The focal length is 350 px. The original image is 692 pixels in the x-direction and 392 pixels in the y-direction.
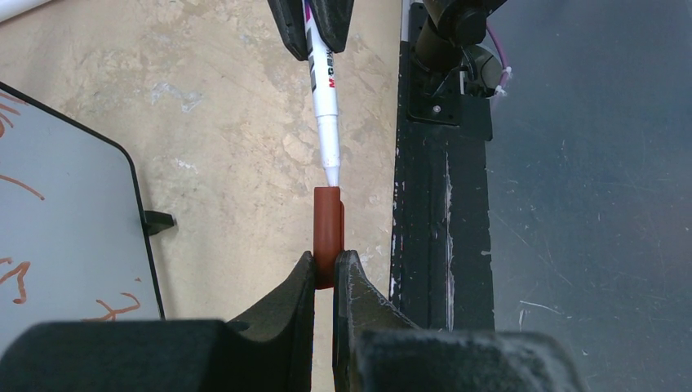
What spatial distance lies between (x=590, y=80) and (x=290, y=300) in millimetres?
590

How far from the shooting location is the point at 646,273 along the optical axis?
0.41 meters

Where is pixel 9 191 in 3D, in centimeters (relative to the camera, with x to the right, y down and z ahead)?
(-21.1, -0.5, 21.4)

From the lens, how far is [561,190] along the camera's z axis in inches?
16.95

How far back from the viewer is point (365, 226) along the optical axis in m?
0.38

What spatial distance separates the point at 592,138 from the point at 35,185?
23.32 inches

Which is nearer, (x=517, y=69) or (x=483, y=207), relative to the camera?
(x=483, y=207)

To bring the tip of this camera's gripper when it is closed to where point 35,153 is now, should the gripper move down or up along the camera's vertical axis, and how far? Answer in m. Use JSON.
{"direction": "up", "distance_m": 0.056}

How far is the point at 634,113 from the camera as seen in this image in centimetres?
49.8

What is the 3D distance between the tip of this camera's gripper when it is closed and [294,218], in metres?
0.23

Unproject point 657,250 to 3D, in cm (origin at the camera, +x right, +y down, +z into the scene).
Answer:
(37.2, 6.2, 42.1)

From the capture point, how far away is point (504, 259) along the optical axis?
0.39 m

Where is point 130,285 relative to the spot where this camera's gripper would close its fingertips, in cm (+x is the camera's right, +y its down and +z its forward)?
(-17.1, 4.6, 13.3)

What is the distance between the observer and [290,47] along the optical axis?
5.49 inches

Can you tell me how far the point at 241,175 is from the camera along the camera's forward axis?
1.250 ft

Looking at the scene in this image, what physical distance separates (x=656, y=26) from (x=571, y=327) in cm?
54.7

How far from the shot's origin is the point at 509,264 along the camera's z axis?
38.5 cm

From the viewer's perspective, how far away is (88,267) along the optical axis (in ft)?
0.81

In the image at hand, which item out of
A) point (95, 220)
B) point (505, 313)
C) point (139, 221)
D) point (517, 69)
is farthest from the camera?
point (517, 69)

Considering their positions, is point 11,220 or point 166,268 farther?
point 166,268

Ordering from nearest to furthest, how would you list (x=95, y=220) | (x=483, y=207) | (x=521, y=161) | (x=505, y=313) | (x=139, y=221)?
(x=95, y=220) → (x=139, y=221) → (x=505, y=313) → (x=483, y=207) → (x=521, y=161)

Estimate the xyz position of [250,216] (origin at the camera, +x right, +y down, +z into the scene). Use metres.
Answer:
(-0.105, 0.018, 0.367)

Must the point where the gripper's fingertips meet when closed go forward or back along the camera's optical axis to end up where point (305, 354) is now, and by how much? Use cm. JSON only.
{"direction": "back", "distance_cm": 7.6}

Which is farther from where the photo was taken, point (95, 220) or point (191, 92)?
point (191, 92)

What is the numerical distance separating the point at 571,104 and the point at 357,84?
0.991 feet

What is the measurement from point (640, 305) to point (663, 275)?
0.05m

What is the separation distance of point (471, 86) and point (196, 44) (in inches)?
14.07
